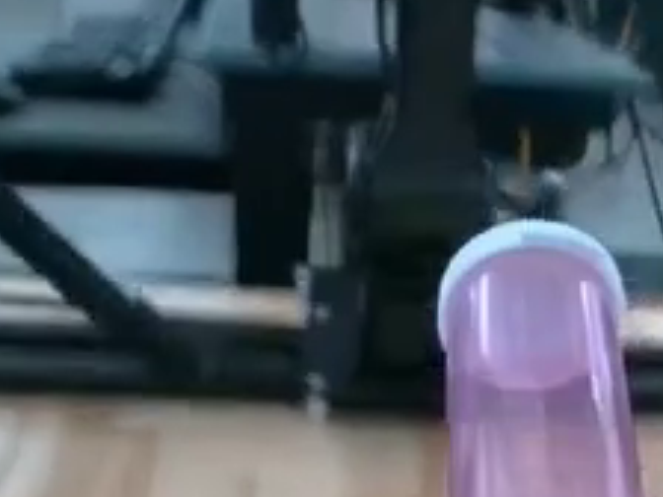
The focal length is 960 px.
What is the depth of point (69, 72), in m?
0.99
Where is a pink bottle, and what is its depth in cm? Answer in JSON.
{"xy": [537, 495], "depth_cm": 10.0}
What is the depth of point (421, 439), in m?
0.57
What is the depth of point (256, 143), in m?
0.92
